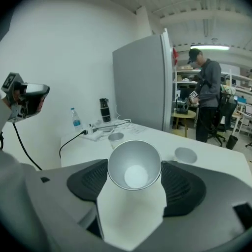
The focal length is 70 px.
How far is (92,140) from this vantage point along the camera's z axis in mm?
498

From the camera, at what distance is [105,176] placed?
3.35 inches

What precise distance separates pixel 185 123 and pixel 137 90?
1.064 m

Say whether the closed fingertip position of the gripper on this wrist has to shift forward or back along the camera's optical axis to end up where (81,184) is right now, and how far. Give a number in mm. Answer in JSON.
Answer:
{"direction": "back", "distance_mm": 60}

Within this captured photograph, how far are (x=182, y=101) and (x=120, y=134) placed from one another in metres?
2.720

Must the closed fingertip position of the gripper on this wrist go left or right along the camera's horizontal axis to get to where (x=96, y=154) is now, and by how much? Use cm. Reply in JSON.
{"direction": "left", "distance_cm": 16.0}

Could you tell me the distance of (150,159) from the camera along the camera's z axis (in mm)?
107

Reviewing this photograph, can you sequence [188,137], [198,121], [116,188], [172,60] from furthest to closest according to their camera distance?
[188,137], [198,121], [172,60], [116,188]

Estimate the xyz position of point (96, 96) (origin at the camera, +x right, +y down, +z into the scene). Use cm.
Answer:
(-31.3, -30.6, 73.5)

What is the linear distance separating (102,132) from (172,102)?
2.005 feet

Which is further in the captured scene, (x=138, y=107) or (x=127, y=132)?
(x=138, y=107)

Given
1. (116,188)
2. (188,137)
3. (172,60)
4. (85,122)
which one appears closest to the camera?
(116,188)

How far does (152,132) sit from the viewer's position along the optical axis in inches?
19.61

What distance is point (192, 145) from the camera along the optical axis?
12.14 inches

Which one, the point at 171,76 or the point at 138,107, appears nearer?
the point at 171,76

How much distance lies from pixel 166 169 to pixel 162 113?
54.8cm

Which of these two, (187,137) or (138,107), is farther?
(187,137)

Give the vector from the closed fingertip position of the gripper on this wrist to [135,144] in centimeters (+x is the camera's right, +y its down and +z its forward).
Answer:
(1.1, -2.1, 0.6)

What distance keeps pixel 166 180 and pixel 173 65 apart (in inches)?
30.27

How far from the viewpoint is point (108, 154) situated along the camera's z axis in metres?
0.362

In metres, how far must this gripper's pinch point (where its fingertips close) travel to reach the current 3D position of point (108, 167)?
0.032

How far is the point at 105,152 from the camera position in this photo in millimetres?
382

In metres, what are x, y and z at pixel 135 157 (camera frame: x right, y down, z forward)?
(0.015, 0.053, 0.117)

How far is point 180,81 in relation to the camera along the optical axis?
210.7 cm

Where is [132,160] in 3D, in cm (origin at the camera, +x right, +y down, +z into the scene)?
(1.1, 5.8, 11.8)

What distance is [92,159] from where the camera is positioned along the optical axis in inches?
13.31

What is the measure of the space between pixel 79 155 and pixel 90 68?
78.5cm
